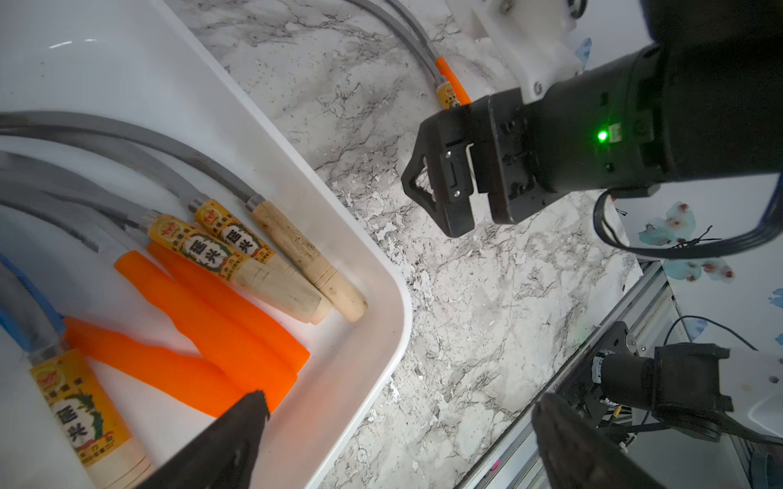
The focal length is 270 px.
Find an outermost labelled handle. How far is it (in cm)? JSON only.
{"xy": [322, 274], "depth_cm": 24.7}
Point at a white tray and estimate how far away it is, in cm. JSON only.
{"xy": [110, 58], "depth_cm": 22.2}
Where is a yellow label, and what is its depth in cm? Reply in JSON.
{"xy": [224, 226], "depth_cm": 22.1}
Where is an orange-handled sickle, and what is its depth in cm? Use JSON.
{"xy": [189, 274], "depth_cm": 20.5}
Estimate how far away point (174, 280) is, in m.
0.20
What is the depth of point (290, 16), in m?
0.30
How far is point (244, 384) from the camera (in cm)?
20.1
